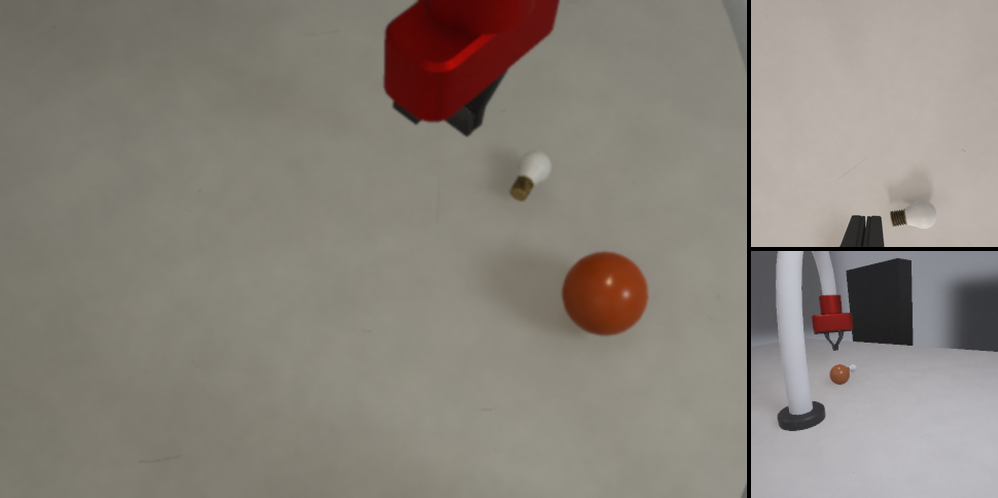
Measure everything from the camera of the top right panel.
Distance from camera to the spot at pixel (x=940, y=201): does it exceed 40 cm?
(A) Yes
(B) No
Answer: (B) No
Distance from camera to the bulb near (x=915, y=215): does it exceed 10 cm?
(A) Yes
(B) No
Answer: (A) Yes
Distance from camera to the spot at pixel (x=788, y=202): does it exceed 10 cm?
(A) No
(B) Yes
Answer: (B) Yes
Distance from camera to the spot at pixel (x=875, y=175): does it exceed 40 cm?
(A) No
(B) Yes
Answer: (A) No
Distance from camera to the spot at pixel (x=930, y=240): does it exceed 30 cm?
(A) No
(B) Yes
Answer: (A) No
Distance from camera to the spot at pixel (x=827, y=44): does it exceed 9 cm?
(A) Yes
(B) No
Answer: (A) Yes
